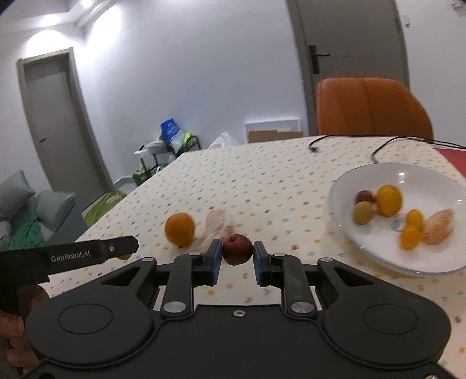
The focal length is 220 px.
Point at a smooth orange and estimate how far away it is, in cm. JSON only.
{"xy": [180, 228], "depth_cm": 25.7}
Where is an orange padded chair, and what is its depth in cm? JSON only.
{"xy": [370, 108], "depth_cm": 60.5}
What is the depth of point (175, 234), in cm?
25.7
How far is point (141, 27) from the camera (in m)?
1.554
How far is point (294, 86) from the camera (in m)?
1.528
